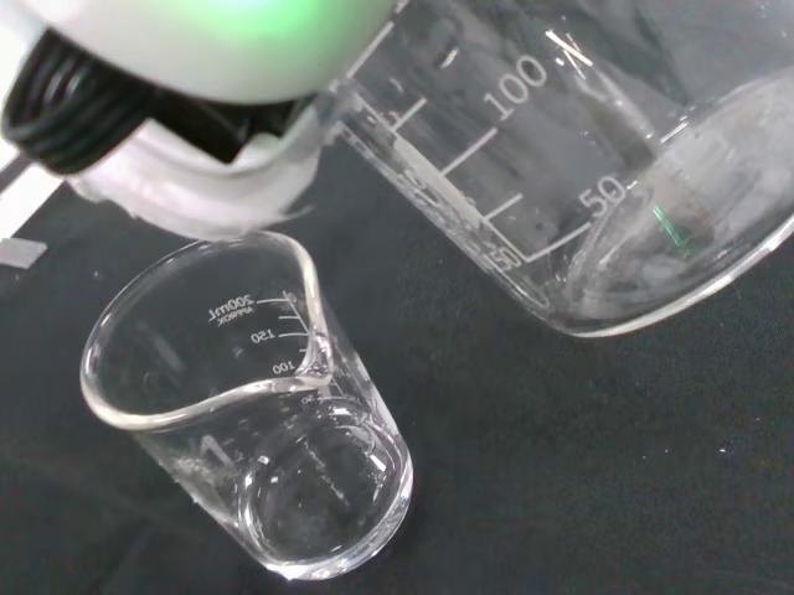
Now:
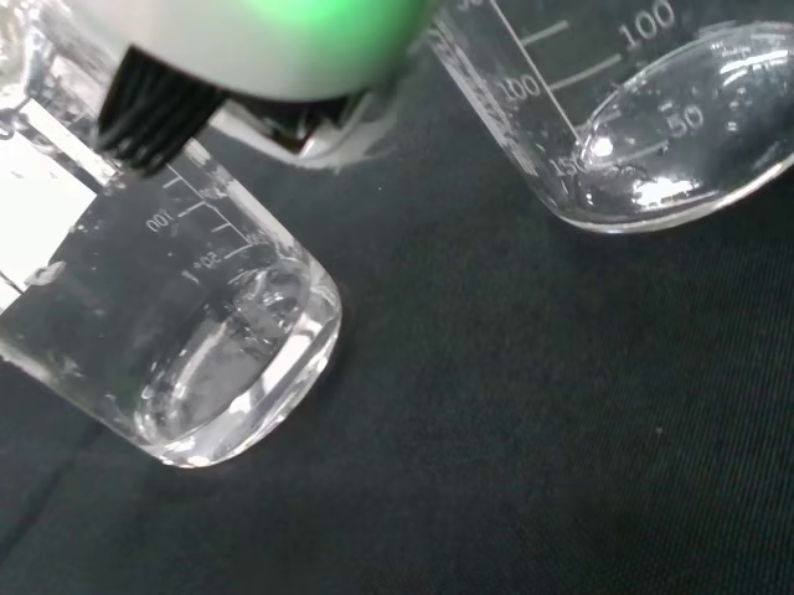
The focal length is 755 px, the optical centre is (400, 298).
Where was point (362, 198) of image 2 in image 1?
[418, 356]
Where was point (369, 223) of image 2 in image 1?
[426, 388]
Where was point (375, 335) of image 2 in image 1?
[444, 512]
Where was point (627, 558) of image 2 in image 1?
out of view
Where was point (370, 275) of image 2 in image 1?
[433, 447]
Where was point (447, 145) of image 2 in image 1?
[495, 341]
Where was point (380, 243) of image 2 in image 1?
[439, 416]
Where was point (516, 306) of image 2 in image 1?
[561, 539]
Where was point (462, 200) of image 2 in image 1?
[512, 410]
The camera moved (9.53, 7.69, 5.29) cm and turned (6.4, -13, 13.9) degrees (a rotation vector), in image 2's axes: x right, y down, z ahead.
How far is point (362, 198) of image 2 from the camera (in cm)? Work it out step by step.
Match in image 1: (418, 356)
Lens distortion: small
Without the rotation = (418, 356) rotated by (-6.4, 13, -13.9) degrees = (618, 417)
Disparity in x = 618 − 362 = 256 px
Pixels from centre = 618 − 400 = 218 px
Depth = (focal length × move right − pixels from centre × move ahead) / disparity = (755 × 9.53 − 218 × 5.29) / 256 = (7195.15 − 1153.22) / 256 = 6041.93 / 256 = 23.6 cm
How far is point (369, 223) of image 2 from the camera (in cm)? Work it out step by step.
Match in image 1: (426, 388)
Lens distortion: small
Without the rotation = (426, 388) rotated by (-6.4, 13, -13.9) degrees = (636, 449)
Disparity in x = 636 − 369 = 267 px
Pixels from centre = 636 − 400 = 236 px
Depth = (focal length × move right − pixels from centre × move ahead) / disparity = (755 × 9.53 − 236 × 5.29) / 267 = (7195.15 − 1248.44) / 267 = 5946.71 / 267 = 22.3 cm
